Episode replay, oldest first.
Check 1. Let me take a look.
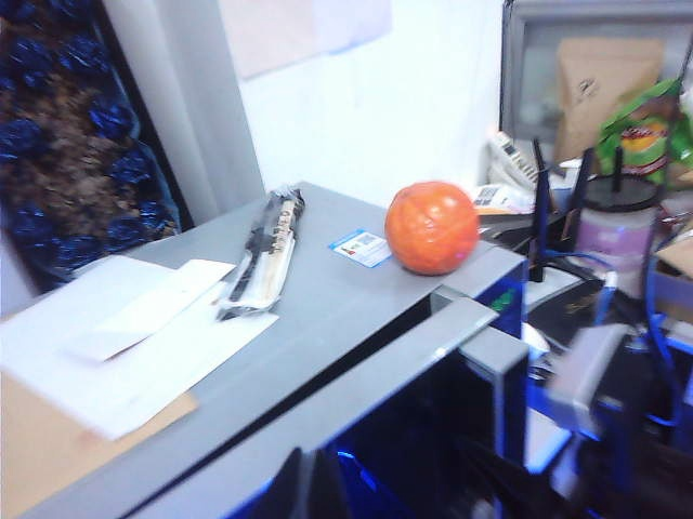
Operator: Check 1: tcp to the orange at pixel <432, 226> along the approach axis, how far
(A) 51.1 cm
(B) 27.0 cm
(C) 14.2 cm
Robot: (B)
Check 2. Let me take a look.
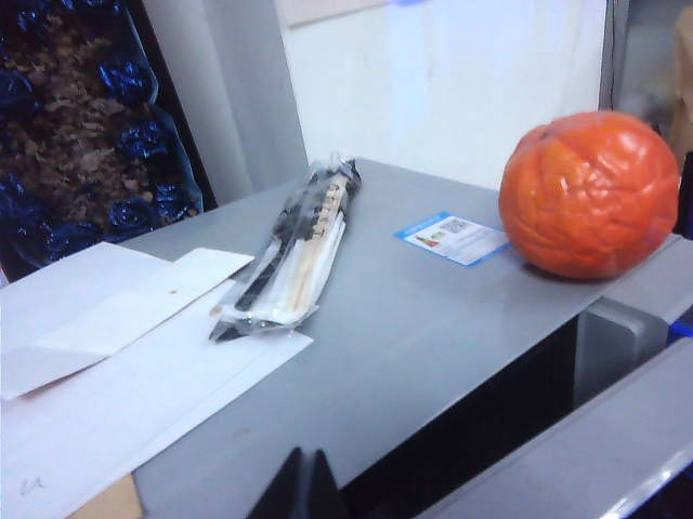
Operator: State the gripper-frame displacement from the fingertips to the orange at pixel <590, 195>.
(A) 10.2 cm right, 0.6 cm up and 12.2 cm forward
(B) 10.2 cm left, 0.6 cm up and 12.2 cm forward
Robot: (A)
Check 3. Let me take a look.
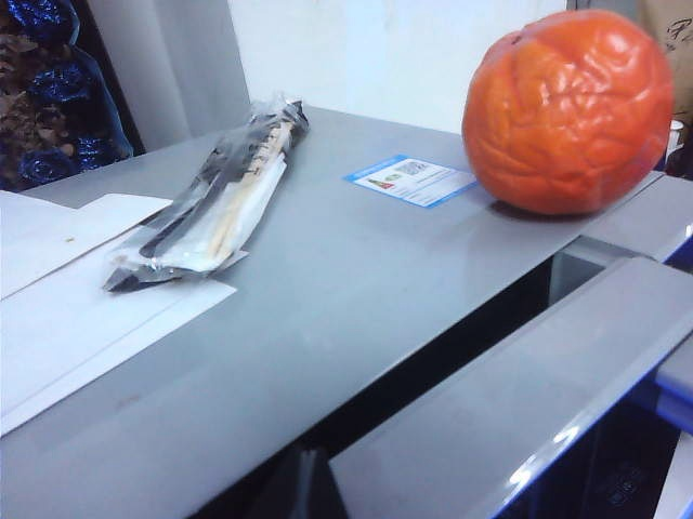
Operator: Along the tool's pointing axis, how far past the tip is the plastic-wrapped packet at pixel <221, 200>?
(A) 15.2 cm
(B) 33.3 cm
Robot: (A)
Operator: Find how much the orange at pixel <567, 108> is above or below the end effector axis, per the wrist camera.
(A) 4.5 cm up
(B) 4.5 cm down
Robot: (A)
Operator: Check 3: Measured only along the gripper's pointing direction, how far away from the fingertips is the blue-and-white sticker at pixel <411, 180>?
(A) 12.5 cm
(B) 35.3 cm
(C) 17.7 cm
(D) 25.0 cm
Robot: (C)
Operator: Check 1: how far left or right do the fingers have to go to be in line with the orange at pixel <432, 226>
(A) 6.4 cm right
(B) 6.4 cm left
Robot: (A)
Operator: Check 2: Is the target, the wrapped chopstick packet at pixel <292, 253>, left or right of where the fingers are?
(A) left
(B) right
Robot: (A)
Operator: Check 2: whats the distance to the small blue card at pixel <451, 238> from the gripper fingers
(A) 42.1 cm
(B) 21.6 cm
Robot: (B)
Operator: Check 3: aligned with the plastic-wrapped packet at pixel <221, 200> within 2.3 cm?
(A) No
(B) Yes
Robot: (A)
